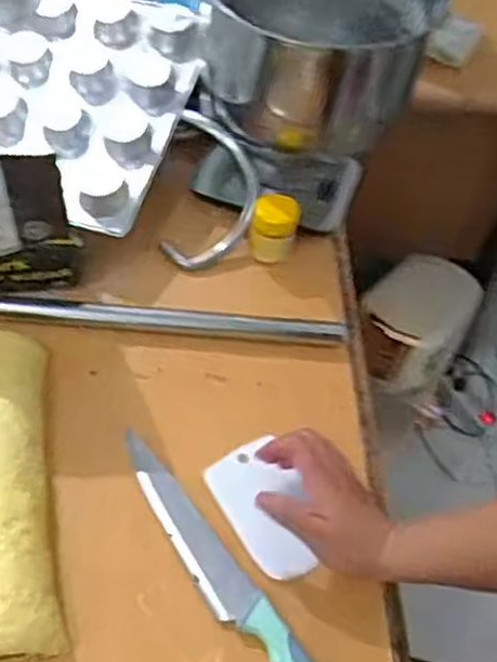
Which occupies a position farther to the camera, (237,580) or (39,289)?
(39,289)

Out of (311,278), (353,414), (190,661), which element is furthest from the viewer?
(311,278)

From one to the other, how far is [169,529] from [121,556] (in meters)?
0.046

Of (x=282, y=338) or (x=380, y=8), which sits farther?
(x=380, y=8)

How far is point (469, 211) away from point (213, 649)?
3.336 ft

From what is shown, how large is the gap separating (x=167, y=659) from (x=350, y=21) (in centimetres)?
68.5

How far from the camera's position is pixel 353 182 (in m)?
0.909

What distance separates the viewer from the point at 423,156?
4.101 ft

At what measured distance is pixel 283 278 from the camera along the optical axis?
841mm

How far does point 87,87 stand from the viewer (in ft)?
2.749

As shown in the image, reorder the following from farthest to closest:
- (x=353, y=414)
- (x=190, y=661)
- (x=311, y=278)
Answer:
(x=311, y=278)
(x=353, y=414)
(x=190, y=661)

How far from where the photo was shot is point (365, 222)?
57.22 inches

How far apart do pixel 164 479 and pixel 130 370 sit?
121mm

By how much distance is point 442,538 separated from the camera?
584 mm

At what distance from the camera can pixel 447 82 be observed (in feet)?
3.586

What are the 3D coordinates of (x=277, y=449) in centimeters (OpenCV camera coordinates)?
(2.1, 9.7, 64.4)

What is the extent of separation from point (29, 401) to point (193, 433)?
0.154m

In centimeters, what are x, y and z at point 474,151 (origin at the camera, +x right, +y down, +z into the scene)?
(33.7, -27.3, 124.2)

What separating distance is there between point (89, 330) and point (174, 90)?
28.8 cm

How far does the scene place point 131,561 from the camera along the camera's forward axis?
0.626 m

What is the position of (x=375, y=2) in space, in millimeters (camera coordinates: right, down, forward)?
(131, -353, 861)

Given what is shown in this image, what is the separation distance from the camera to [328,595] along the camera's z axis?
2.071 feet

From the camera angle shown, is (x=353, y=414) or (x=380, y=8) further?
(x=380, y=8)
